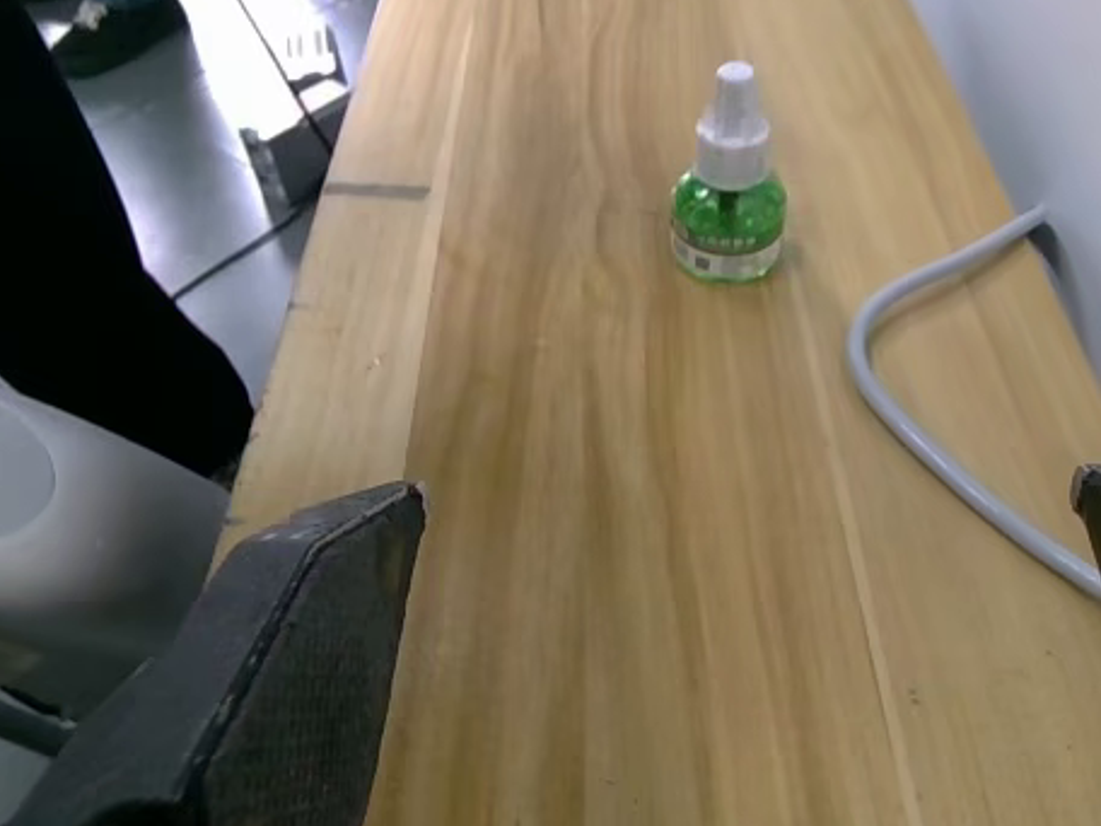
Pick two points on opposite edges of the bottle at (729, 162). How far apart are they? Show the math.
Physical span ~ 8.3 cm
Edge pixels: (729, 64), (729, 281)
Span in pixels = 281 - 64 = 217 px
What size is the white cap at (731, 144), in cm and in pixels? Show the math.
Physical span ~ 4.5 cm
Edge pixels: (731, 64), (731, 189)
Span in pixels = 189 - 64 = 125 px
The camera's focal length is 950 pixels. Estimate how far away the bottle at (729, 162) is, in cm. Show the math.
Distance = focal length * physical span / span in pixels = 950 * 8.3 / 217 = 36.3 cm
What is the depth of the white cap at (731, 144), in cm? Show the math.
Distance = focal length * physical span / span in pixels = 950 * 4.5 / 125 = 34.2 cm
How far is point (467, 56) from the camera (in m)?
0.509
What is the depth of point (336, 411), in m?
0.339
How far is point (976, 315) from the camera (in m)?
0.359
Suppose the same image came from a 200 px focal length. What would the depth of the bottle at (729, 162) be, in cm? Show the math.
Distance = focal length * physical span / span in pixels = 200 * 8.3 / 217 = 7.6 cm
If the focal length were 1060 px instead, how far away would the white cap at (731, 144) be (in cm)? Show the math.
Distance = focal length * physical span / span in pixels = 1060 * 4.5 / 125 = 38.2 cm
